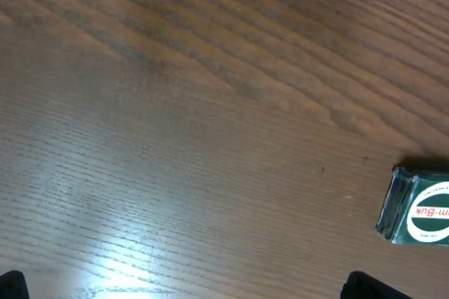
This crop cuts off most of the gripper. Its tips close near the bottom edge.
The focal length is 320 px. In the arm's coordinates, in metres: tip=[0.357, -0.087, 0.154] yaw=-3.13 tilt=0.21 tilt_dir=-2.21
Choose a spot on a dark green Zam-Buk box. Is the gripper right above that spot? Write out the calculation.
Dark green Zam-Buk box: at (429, 200)
Going straight down, the gripper lands at: (154, 161)
Error right in the image ≈ 0.223 m
Error up in the image ≈ -0.029 m
Image right, in the arm's axes = (cos(yaw), sin(yaw)) = (cos(-3.13), sin(-3.13)) = (-1.000, -0.012)
Image up, in the arm's axes = (-sin(yaw), cos(yaw)) = (0.012, -1.000)
Move = error right × image right + error up × image up = 0.223 × (-1.000, -0.012) + (-0.029) × (0.012, -1.000) = (-0.223, 0.026) m
Target = tip + move = (0.357, -0.087) + (-0.223, 0.026) = (0.134, -0.061) m
Distance to move = √((-0.223)² + 0.026²) = 0.225 m
Lined up (within 0.02 m)? 0.225 ≥ 0.02, so no
